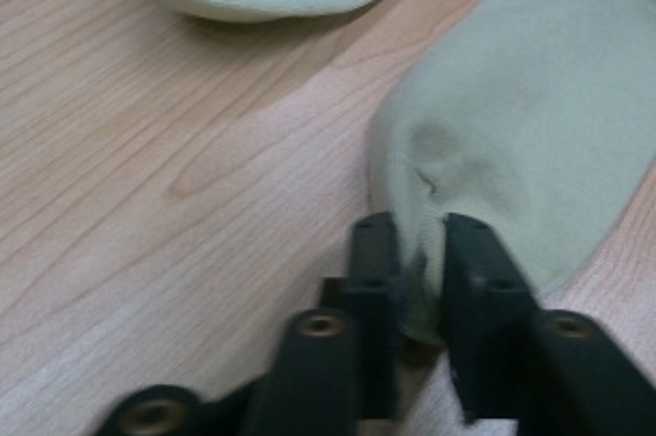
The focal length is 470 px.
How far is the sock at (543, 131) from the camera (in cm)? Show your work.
True span ≈ 6.8 cm
Edge pixels: (437, 44), (627, 201)
Apparent span = √((627 - 437)² + (201 - 44)²) = 246 px
Distance from the camera = focal length × true span / apparent span = 470 × 6.8 / 246 = 13.0 cm
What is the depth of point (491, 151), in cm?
11.1
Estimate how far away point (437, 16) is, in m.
0.151
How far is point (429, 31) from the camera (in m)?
0.148
